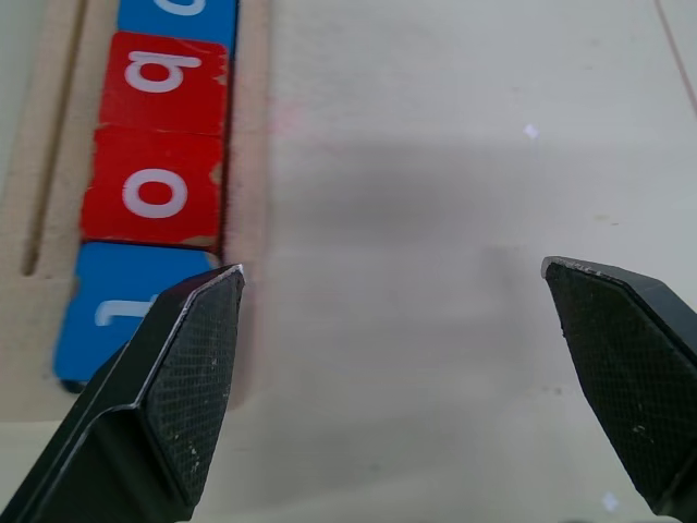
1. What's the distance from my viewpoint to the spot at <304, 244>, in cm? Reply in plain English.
The spot at <304, 244> has a depth from the camera of 12.3 cm.
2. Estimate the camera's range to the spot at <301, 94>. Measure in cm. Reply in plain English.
The depth of the spot at <301, 94> is 14.0 cm.
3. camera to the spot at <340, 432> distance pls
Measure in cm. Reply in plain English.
From the lens, the spot at <340, 432> is about 11.0 cm away.
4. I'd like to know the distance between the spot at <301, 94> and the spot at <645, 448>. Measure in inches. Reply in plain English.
The segment joining the spot at <301, 94> and the spot at <645, 448> has a length of 5.0 in.
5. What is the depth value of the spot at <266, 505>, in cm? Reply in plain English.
The distance between the lens and the spot at <266, 505> is 9.9 cm.
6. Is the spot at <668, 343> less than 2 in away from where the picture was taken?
No.
